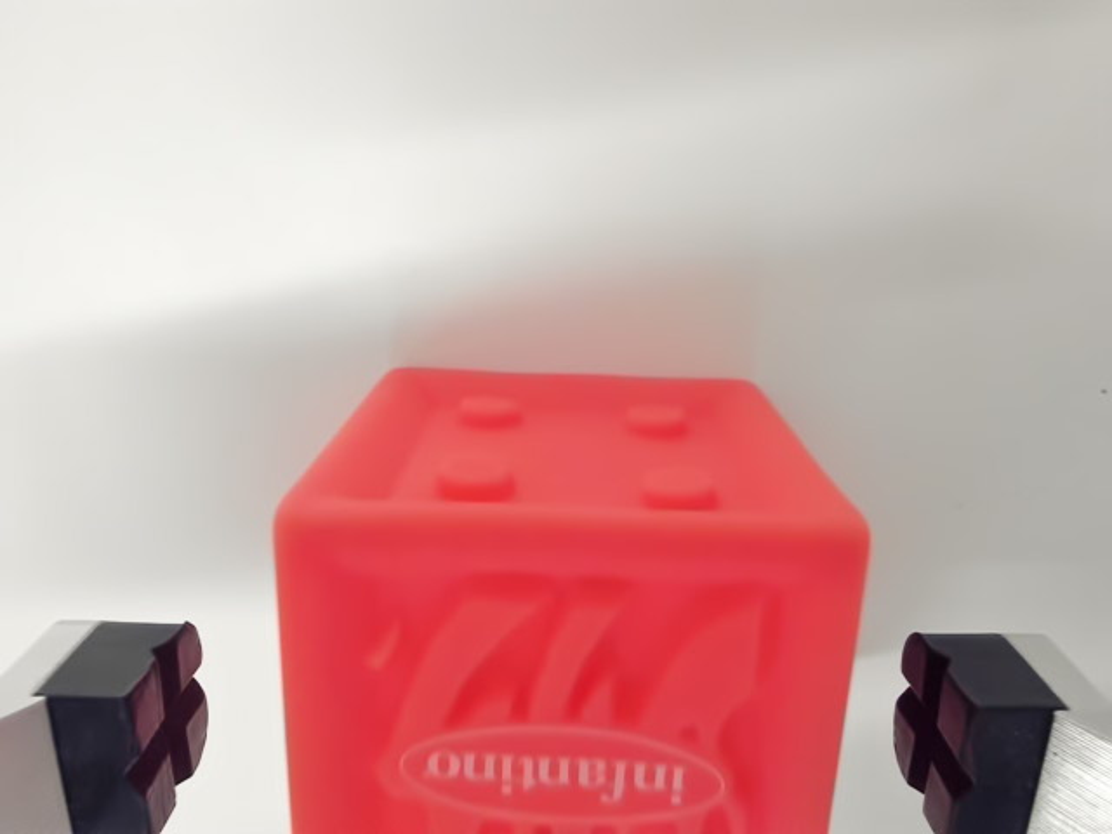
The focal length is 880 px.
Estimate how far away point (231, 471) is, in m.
0.134
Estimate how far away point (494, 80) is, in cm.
11.7
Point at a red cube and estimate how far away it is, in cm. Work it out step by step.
Position in the image: (569, 595)
Endpoints: (280, 602), (859, 602)
Apparent size = 859 - 280 = 579 px
True size: about 5.4 cm
Depth = focal length * true size / apparent size = 880 * 5.4 / 579 = 8.2 cm
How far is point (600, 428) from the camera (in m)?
0.109
